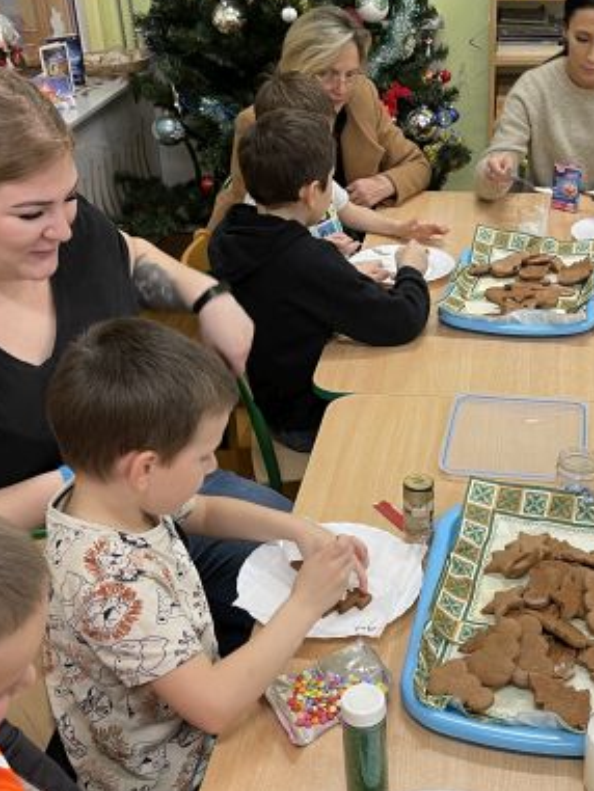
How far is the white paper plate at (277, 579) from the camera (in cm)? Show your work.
Edges: (236, 582), (422, 582)
Real size ≈ 29.9 cm
Size in pixels = 422 − 236 = 186 px
Focal length ≈ 1010 px
Depth = focal length × real size ÷ size in pixels = 1010 × 29.9 ÷ 186 = 162.4 cm
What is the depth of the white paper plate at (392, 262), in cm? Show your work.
Edges: (350, 258), (455, 266)
Real size ≈ 29.6 cm
Size in pixels = √((455 − 350)² + (266 − 258)²) = 105 px
Depth = focal length × real size ÷ size in pixels = 1010 × 29.6 ÷ 105 = 284.7 cm
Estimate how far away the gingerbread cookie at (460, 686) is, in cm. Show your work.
Edges: (430, 672), (494, 698)
Real size ≈ 9.3 cm
Size in pixels = √((494 − 430)² + (698 − 672)²) = 69 px
Depth = focal length × real size ÷ size in pixels = 1010 × 9.3 ÷ 69 = 136.1 cm
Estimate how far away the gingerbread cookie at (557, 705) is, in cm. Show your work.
Edges: (531, 687), (590, 715)
Real size ≈ 8.6 cm
Size in pixels = √((590 − 531)² + (715 − 687)²) = 65 px
Depth = focal length × real size ÷ size in pixels = 1010 × 8.6 ÷ 65 = 133.6 cm
